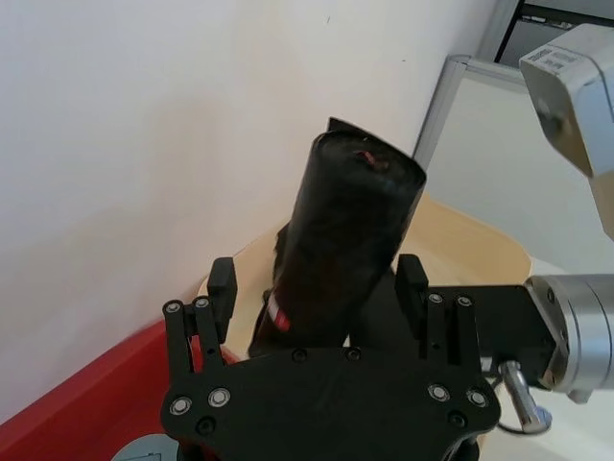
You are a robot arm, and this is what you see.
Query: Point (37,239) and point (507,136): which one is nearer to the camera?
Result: point (37,239)
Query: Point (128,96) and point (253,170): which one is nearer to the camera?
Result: point (128,96)
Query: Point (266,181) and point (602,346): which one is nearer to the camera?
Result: point (602,346)
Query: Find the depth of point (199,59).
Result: 222 millimetres
